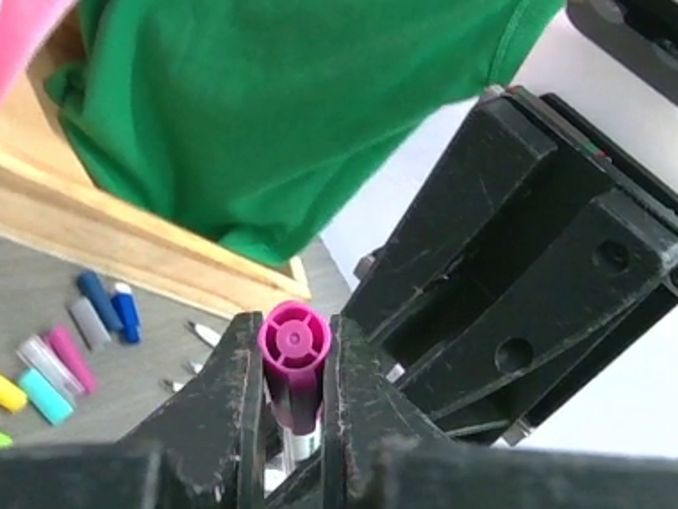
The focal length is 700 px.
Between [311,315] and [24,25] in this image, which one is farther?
[24,25]

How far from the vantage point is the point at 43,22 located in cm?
32.5

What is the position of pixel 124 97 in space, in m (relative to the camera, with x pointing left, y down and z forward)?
(0.152, -0.111, 0.485)

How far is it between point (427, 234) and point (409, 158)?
2.080 feet

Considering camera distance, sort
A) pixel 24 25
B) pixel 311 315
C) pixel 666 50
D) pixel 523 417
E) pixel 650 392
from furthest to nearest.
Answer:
pixel 650 392, pixel 24 25, pixel 523 417, pixel 666 50, pixel 311 315

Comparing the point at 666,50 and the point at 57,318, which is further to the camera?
the point at 57,318

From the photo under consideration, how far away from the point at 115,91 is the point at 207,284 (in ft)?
0.49

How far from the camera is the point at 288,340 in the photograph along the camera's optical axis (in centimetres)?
11.7

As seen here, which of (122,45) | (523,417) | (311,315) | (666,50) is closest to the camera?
(311,315)

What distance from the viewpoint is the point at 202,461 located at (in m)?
0.07

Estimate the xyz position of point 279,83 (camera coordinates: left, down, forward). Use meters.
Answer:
(0.039, -0.111, 0.453)

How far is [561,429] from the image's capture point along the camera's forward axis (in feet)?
2.54

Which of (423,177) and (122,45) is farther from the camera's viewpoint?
(423,177)

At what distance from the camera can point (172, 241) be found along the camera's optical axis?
1.482 feet

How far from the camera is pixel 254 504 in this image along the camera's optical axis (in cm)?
8.6

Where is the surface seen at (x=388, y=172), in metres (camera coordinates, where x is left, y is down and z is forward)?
(-0.056, -0.095, 0.814)

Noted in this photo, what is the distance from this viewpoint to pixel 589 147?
17.9 cm

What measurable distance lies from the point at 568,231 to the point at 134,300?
342mm

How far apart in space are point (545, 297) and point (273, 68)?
32.5cm

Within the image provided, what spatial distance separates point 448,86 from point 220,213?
19.6 centimetres

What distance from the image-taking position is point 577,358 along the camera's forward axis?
186 millimetres

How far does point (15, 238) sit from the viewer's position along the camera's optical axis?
1.327 ft

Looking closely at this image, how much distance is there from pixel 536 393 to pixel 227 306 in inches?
14.40
